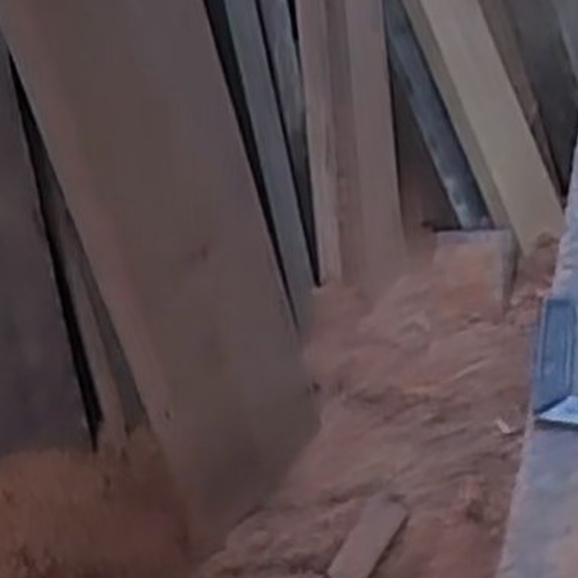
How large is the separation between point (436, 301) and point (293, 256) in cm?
27.4

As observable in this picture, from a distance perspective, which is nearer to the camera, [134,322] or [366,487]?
[134,322]

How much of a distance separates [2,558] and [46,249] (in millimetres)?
270

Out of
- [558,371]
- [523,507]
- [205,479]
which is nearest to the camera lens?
[523,507]

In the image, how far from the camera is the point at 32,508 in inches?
42.91

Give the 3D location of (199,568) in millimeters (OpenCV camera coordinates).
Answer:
(-88, 274, 1185)

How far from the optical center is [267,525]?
1230 mm

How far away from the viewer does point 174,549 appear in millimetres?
1178

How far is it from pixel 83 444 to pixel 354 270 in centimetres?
57.3

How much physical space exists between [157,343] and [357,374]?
0.411 m

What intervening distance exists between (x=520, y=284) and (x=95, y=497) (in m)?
0.817

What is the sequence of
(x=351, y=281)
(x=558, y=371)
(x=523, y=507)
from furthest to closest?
(x=351, y=281) → (x=558, y=371) → (x=523, y=507)

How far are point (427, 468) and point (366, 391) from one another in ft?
0.758

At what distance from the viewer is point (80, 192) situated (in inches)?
40.80

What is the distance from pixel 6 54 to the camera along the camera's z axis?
89.8 centimetres

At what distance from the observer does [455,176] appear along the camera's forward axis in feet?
5.702

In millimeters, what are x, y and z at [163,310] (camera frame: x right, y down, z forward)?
(-120, 20, 1158)

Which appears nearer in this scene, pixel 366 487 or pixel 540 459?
pixel 540 459

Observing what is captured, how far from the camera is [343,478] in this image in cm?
130.1

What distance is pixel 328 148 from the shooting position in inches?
59.51

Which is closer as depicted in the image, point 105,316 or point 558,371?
point 558,371

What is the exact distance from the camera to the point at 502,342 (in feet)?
5.258

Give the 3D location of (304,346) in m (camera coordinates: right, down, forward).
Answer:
(0.019, 0.073, 1.507)
